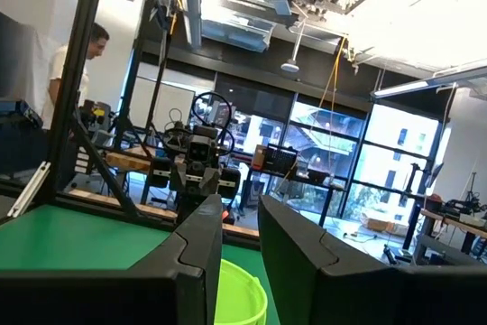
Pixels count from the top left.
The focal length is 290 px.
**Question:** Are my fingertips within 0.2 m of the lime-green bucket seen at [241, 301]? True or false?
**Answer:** False

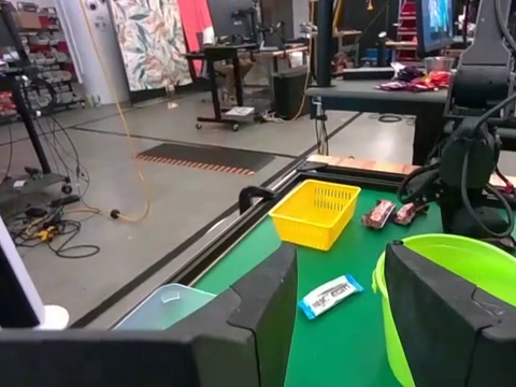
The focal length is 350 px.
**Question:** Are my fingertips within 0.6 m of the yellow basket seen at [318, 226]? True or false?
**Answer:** True

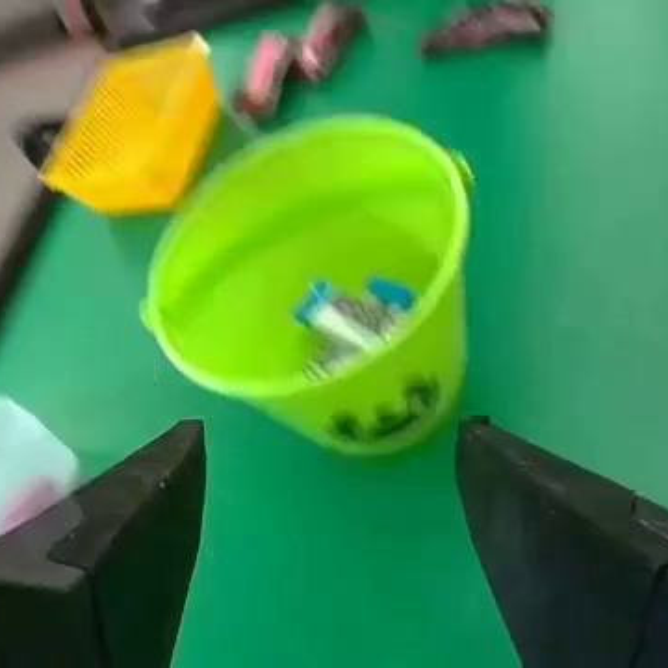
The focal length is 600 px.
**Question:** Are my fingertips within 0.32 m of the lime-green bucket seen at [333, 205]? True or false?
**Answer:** True

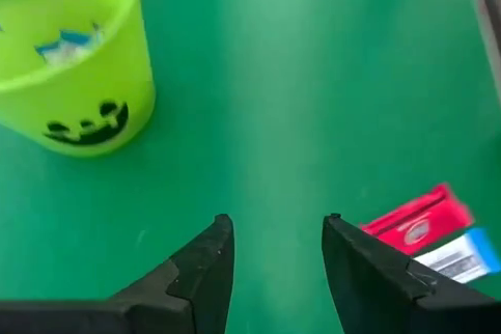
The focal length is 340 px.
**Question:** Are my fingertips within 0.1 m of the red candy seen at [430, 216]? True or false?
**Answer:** False

